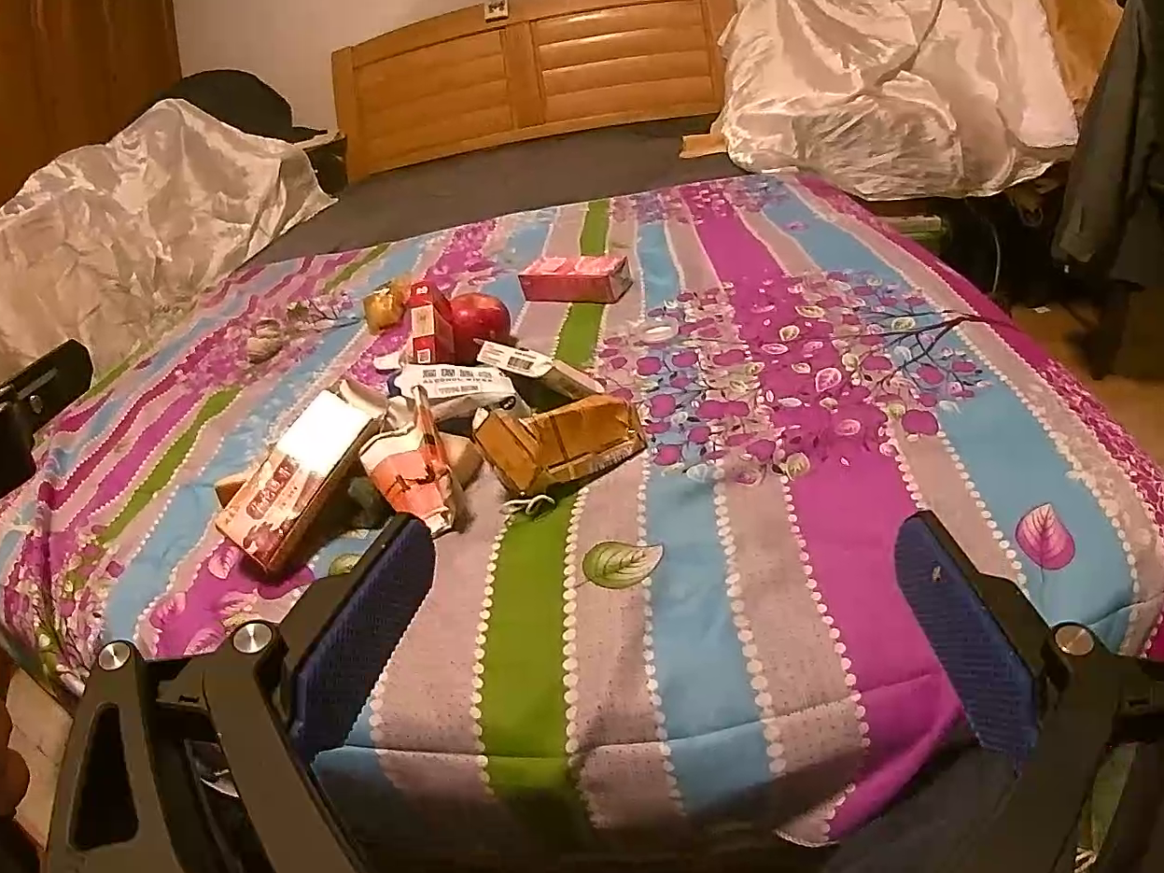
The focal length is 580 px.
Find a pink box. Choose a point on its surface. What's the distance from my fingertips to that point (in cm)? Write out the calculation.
Where the fingertips would meet: pixel (667, 510), depth ≈ 12.9 cm
Pink box: pixel (557, 278), depth ≈ 68.1 cm
Ahead = object depth − fingertip depth = 68.1 − 12.9 = 55.2 cm
Right of the fingertips ≈ -12.7 cm
Down from the fingertips ≈ -12.4 cm
Distance = √(ahead² + right² + down²) = √(55.2² + (-12.7)² + (-12.4)²) = 58.0 cm
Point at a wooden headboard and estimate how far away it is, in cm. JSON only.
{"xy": [598, 55], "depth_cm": 178.9}
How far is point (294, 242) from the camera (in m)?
1.298
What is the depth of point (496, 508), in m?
0.373
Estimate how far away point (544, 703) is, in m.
0.235
